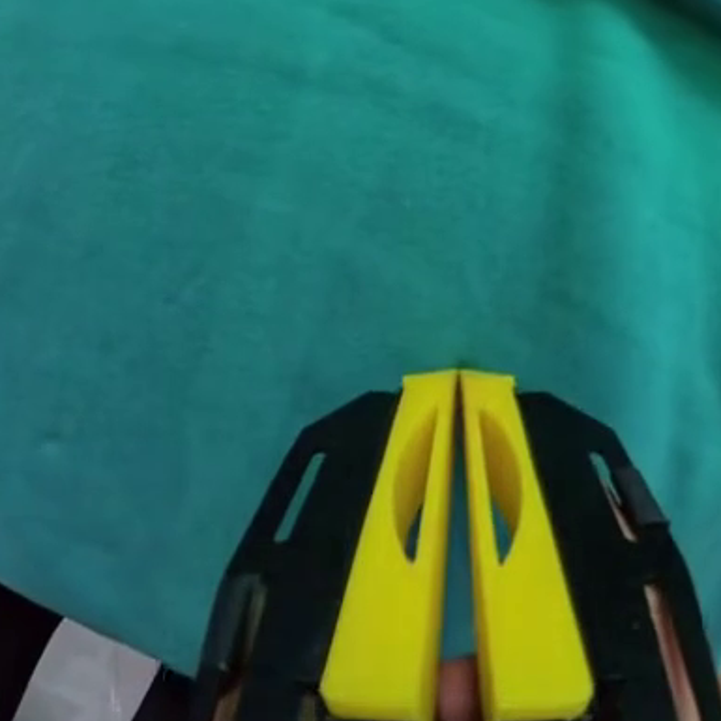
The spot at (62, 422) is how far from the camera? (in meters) Approximately 0.183 meters.
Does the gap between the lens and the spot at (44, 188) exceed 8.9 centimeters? Yes.
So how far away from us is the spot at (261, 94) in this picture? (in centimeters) Approximately 14.5 centimeters.
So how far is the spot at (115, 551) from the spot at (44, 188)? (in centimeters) Approximately 14.0 centimeters.
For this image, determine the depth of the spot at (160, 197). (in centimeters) Approximately 15.6 centimeters.
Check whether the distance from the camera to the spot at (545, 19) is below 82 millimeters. No.
